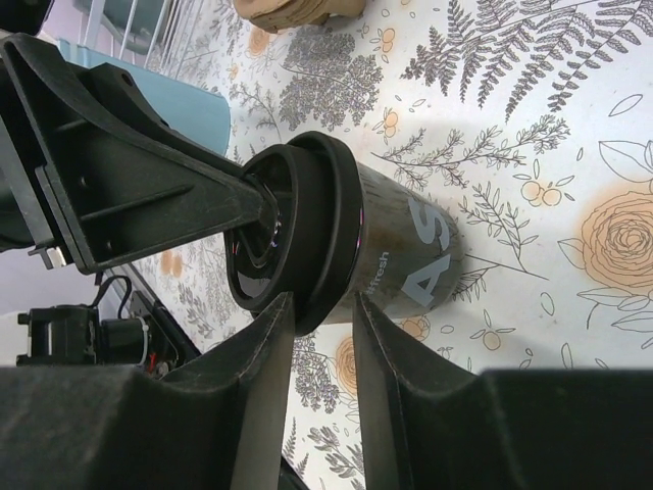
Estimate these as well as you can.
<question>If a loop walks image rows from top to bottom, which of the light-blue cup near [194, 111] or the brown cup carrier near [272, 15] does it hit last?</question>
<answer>the light-blue cup</answer>
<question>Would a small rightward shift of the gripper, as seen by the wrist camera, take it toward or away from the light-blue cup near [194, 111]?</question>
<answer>away from</answer>
